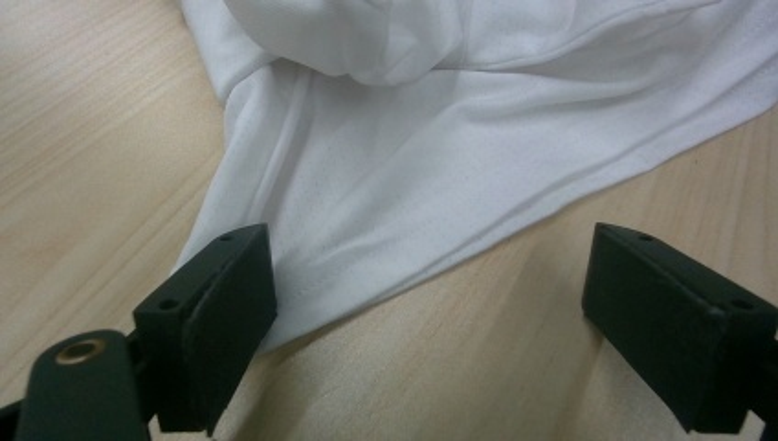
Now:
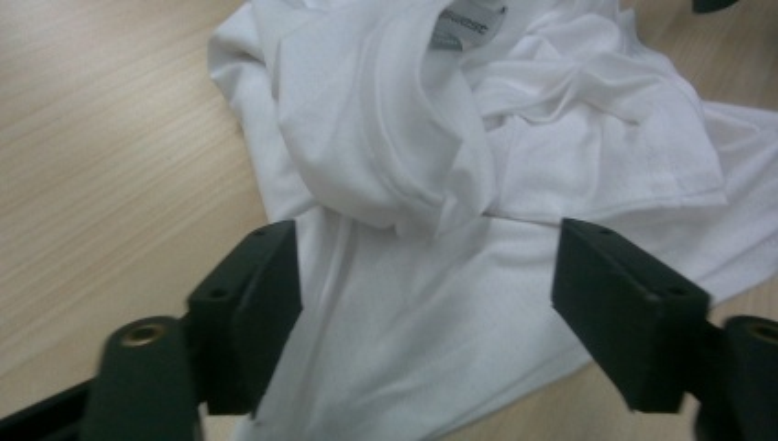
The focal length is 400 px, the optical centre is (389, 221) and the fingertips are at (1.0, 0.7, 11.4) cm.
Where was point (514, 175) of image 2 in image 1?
[481, 16]
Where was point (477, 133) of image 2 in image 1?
out of view
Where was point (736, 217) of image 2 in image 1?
[733, 43]
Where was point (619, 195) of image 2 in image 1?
[597, 12]
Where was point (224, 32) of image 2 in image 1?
out of view
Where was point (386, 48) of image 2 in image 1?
out of view
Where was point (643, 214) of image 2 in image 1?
[625, 31]
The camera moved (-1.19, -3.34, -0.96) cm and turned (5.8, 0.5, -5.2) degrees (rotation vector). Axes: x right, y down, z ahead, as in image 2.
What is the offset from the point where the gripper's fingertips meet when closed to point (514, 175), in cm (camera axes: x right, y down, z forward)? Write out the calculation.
Match in image 1: (481, 16)
Lens distortion: small
Corrected for the turn = (481, 16) rotated by (-5.8, -0.5, 5.2) degrees = (489, 74)
Disparity in y = 74 - 175 = -101 px
Pixels from centre = 74 - 221 = -147 px
Depth = (focal length * move down - pixels from centre * move ahead) / disparity = (400 * (-3.34) - (-147) * (-0.96)) / (-101) = (-1336 - 141.12) / (-101) = -1477.12 / (-101) = 14.6 cm
Right of the camera = (x - centre x) * depth / focal length = (514 - 389) * 14.6 / 400 = 4.6 cm
Down from the camera = (y - centre y) * depth / focal length = (175 - 221) * 14.6 / 400 = -1.7 cm
From the fingertips = (right, down, depth) - fingertips = (4.6, -1.7, 14.6) - (1.0, 0.7, 11.4) = (3.6, -2.4, 3.2) cm
Between the fingers? no
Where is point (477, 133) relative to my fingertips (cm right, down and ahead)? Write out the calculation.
Match in image 1: out of view, so can't triangulate
Depth ~ 13.8 cm
Right of the camera = (x - centre x) * depth / focal length = (477 - 389) * 13.8 / 400 = 3.0 cm
Down from the camera = (y - centre y) * depth / focal length = (133 - 221) * 13.8 / 400 = -3.0 cm
From the fingertips = (right, down, depth) - fingertips = (3.0, -3.0, 13.8) - (1.0, 0.7, 11.4) = (2.0, -3.7, 2.4) cm
Between the fingers? no
